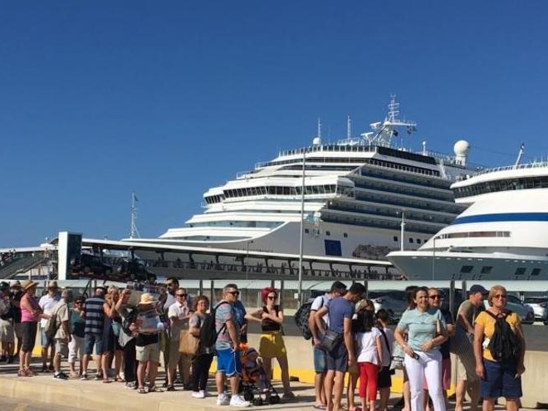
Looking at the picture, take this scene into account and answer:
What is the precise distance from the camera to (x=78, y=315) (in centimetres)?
1267

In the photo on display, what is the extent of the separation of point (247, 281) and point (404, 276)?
111 feet

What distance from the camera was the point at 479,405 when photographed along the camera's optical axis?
9.59m

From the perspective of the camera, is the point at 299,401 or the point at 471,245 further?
the point at 471,245

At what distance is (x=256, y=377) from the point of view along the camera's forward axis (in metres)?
9.86

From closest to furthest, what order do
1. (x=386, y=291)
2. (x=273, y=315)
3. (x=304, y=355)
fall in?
(x=273, y=315), (x=304, y=355), (x=386, y=291)

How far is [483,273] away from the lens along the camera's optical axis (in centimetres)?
4842

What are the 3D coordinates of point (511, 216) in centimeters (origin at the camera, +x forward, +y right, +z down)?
(5052, 1573, 71)

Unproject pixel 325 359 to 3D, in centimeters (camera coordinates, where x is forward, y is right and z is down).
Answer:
(896, 60, 180)

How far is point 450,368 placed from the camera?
9368mm

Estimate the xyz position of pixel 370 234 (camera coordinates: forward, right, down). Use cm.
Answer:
(7827, 989, 297)

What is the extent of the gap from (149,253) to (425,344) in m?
61.0

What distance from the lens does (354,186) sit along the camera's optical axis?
76917mm

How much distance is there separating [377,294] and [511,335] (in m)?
11.6

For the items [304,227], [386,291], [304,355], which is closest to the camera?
[304,355]

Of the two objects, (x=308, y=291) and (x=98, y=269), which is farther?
(x=98, y=269)

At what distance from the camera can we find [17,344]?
51.2 ft

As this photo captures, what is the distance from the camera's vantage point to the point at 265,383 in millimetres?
9869

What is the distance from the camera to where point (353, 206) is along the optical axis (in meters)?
77.2

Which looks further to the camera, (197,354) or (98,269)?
(98,269)

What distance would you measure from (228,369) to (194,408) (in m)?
0.62

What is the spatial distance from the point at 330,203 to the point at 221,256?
45.5 ft

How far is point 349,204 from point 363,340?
68.5 metres
